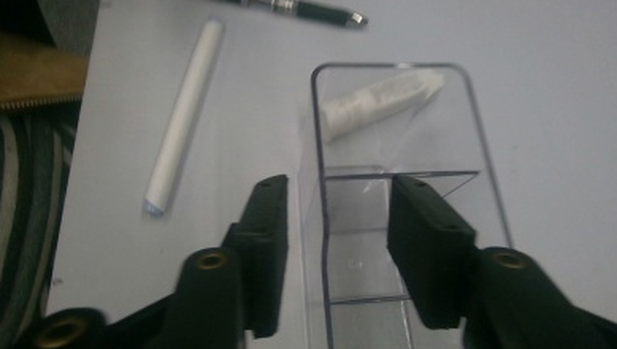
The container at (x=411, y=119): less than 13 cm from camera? No.
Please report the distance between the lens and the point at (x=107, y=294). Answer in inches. Roughly 7.3 in from the viewpoint.
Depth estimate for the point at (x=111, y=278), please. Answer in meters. It's roughly 0.188 m from the lens.
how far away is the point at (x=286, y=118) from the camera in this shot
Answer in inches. I'd estimate 9.2 in.
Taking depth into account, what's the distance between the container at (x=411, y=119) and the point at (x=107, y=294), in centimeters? It's about 21.9 cm.
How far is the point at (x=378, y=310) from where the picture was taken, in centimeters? It's roughly 19.7 cm from the lens.
